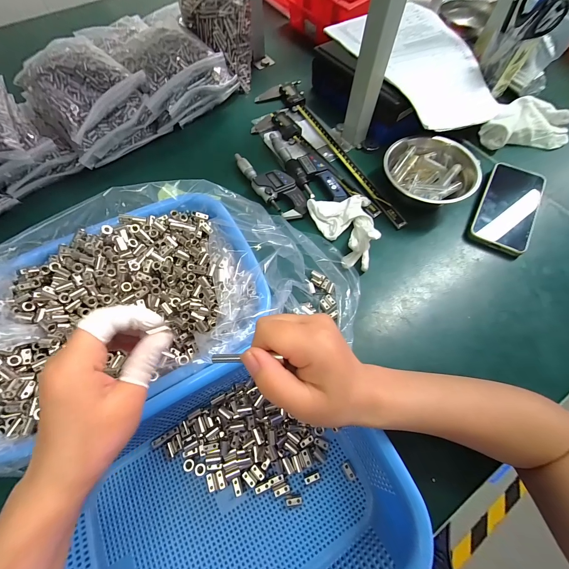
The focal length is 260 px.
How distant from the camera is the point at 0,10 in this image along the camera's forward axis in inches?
57.56

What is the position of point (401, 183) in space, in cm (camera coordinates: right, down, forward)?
(17.1, -14.8, 38.6)

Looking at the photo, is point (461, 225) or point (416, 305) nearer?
point (416, 305)

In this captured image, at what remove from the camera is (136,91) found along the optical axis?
0.42 m

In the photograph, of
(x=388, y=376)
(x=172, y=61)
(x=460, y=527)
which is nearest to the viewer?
(x=388, y=376)

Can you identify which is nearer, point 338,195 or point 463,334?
point 463,334

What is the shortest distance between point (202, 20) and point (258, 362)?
59.4 centimetres

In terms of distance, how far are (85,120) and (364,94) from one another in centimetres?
41.0

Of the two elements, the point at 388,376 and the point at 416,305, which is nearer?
the point at 388,376

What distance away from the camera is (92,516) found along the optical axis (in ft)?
0.82

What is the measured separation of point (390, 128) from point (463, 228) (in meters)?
0.20

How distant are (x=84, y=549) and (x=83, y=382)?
20.2cm

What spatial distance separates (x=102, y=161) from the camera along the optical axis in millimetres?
457

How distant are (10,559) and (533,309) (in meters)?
0.51

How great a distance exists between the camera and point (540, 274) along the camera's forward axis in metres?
0.36

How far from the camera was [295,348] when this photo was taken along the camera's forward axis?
6.34 inches

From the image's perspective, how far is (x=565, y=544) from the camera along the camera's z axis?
0.19 metres

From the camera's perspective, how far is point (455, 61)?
45.7 cm

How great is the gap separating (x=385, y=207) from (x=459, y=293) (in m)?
0.16

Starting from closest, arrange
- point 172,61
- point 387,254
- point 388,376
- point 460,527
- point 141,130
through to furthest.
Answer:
point 388,376
point 387,254
point 172,61
point 141,130
point 460,527

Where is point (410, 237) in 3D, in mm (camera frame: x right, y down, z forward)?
(180, -66, 375)

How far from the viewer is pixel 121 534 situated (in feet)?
0.81

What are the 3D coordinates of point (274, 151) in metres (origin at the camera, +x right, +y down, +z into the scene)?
(-0.017, -0.226, 0.449)
